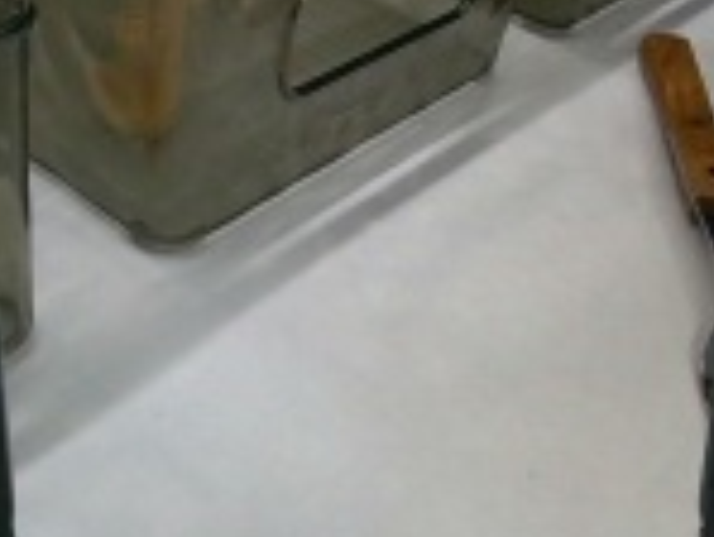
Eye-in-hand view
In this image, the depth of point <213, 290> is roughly 9.5 in.
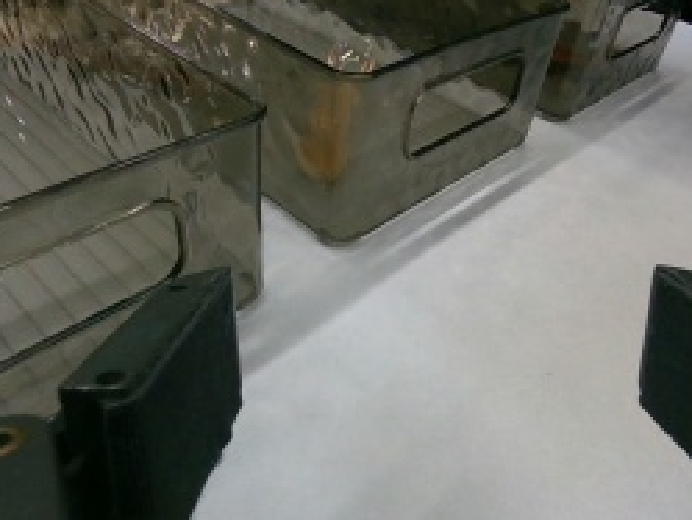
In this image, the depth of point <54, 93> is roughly 11.9 in.
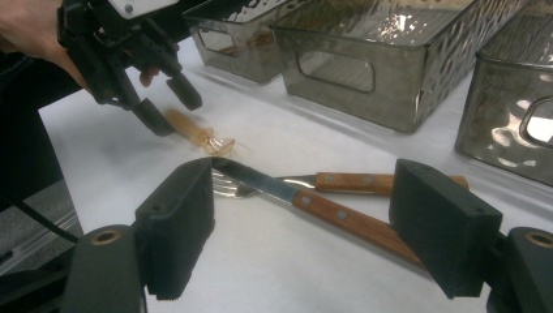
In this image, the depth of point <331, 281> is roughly 6.5 in.
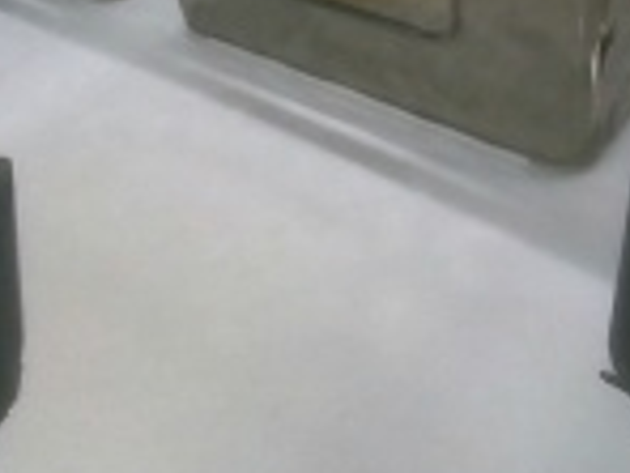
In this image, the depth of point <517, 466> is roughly 7.5 in.
